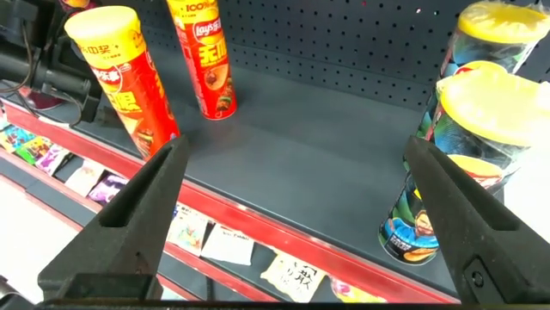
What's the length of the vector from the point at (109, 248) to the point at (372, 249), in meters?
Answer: 0.312 m
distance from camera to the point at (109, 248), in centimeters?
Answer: 6.9 cm
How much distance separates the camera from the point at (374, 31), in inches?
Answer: 17.5 in
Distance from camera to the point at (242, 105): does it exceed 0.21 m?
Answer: yep
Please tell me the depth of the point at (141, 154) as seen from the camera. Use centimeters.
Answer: 42.1 cm
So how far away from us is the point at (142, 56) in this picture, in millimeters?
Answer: 315 mm
